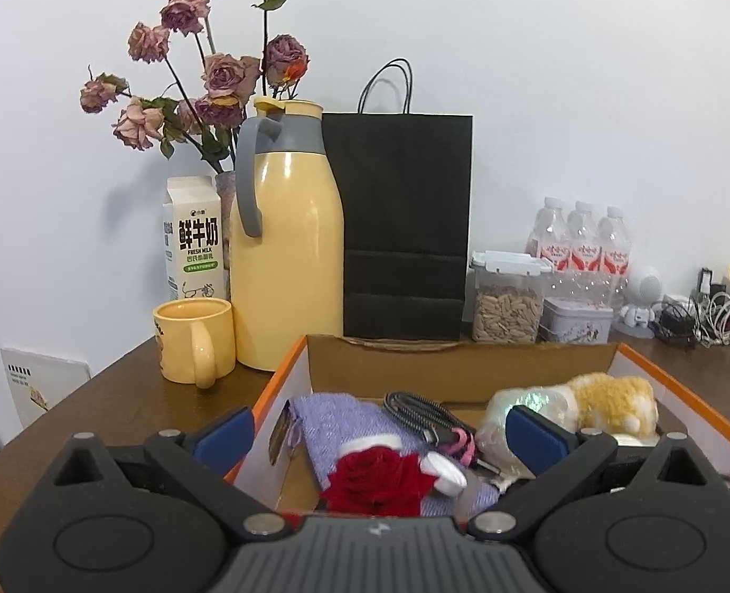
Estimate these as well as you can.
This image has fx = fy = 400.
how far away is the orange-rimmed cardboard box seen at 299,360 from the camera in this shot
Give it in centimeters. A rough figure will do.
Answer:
33 centimeters
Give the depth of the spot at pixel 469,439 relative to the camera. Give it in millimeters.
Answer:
255 millimeters
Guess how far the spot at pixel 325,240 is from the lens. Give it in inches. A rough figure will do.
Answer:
18 inches
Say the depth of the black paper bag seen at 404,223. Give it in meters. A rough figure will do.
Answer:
0.55 meters
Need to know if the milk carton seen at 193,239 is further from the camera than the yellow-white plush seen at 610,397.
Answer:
Yep
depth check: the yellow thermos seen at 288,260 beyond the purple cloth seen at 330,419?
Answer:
Yep
